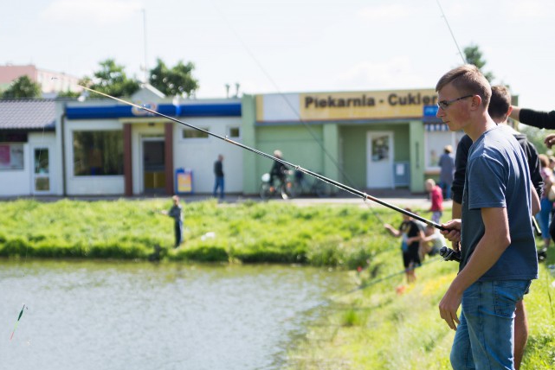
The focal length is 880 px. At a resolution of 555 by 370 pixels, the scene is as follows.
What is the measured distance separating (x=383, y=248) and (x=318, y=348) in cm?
947

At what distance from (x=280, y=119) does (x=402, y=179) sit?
516 centimetres

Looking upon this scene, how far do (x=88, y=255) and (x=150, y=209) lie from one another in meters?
3.64

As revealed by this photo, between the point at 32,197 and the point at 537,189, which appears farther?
the point at 32,197

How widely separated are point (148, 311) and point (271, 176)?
16075 mm

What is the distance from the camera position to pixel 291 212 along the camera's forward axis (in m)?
25.5

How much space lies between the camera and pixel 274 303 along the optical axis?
15.4 m

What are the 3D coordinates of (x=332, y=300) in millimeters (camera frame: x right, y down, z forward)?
(988, 2059, 15592)

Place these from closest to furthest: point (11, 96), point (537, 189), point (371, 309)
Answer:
point (537, 189), point (371, 309), point (11, 96)

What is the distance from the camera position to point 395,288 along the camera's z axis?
594 inches

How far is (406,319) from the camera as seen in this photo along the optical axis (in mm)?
11360

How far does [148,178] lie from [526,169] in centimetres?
3089

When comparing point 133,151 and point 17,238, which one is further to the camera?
point 133,151

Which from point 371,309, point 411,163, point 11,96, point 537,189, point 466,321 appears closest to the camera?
point 466,321

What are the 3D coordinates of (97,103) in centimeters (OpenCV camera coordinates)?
(-692, -314, 3400)

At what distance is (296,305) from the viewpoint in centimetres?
1515

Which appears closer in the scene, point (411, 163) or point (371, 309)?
point (371, 309)

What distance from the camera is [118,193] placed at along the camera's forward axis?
1338 inches

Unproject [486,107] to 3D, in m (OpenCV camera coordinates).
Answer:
(0.95, -0.35, 3.99)

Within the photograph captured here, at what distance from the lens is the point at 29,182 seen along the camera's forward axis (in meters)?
34.7

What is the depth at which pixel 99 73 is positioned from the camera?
72.4 m

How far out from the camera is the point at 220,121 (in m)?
33.5

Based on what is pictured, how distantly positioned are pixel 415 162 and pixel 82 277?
1610 centimetres
